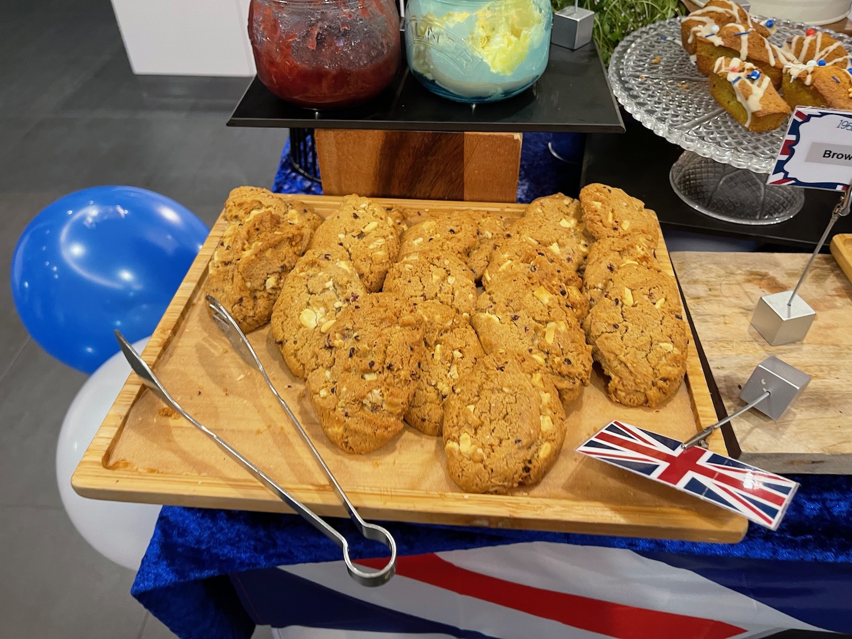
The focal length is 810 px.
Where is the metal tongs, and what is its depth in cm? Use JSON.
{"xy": [253, 468], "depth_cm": 43.8}
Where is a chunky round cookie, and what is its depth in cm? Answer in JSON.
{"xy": [367, 371], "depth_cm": 46.7}
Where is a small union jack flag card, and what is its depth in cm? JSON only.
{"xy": [694, 471], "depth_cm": 42.1}
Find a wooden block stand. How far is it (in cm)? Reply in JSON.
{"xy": [419, 165], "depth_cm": 60.3}
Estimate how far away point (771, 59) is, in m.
0.607
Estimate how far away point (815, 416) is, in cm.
48.1
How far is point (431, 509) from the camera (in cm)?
43.7
